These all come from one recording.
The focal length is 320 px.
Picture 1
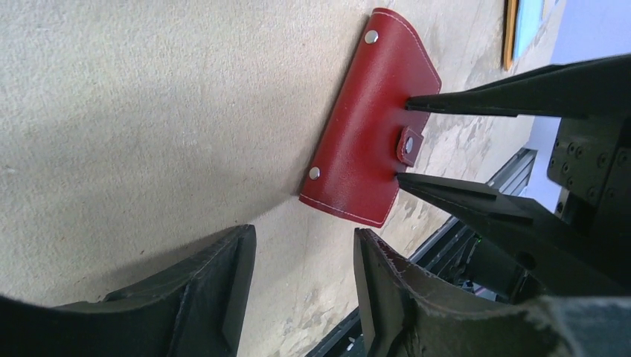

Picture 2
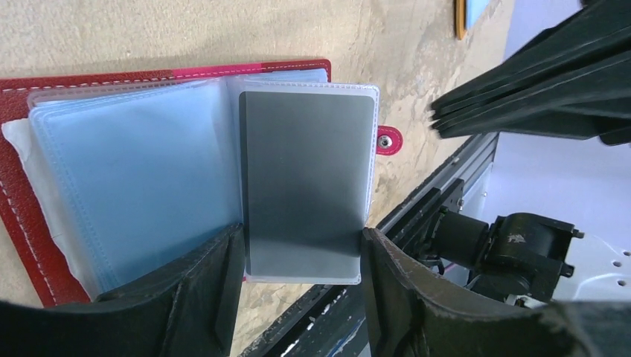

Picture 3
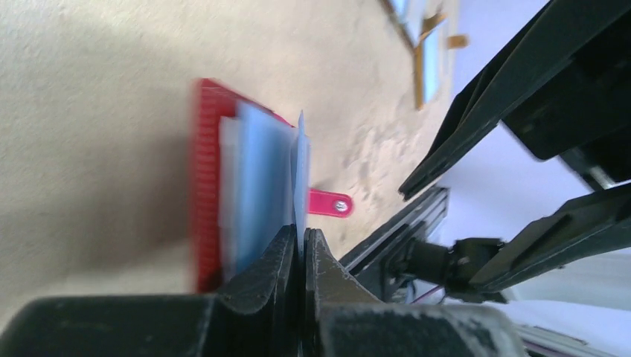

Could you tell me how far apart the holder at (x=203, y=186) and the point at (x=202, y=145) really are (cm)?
1.3 cm

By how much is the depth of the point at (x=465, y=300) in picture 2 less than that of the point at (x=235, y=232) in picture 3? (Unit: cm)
4.0 cm

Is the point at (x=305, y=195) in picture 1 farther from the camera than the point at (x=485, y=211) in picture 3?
No

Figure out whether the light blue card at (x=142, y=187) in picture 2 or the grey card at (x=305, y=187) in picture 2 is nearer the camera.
The light blue card

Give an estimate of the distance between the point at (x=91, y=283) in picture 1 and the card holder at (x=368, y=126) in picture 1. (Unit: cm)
13.2 cm

